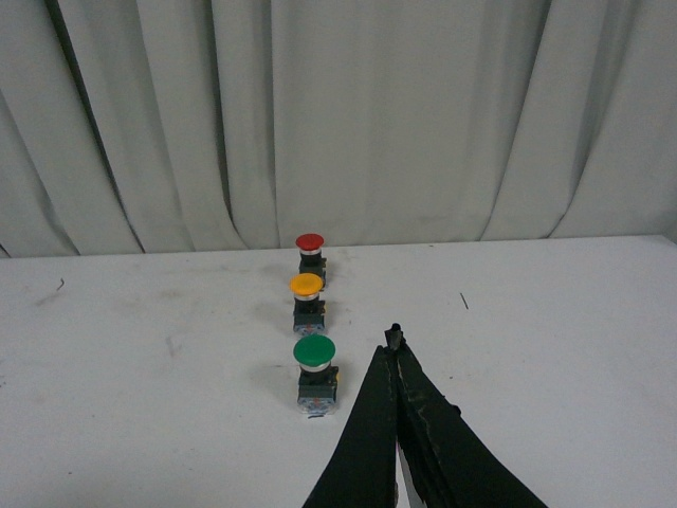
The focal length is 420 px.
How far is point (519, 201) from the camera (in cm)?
65.1
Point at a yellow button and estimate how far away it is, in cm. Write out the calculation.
Location: (304, 285)
Opposite edges: (290, 285), (322, 285)
Size in pixels = 322 − 290 = 32 px
Physical size ≈ 3.6 cm
Depth = focal length × physical size / size in pixels = 420 × 3.6 / 32 = 47.2 cm
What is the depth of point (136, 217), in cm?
66.2
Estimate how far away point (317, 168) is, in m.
0.615
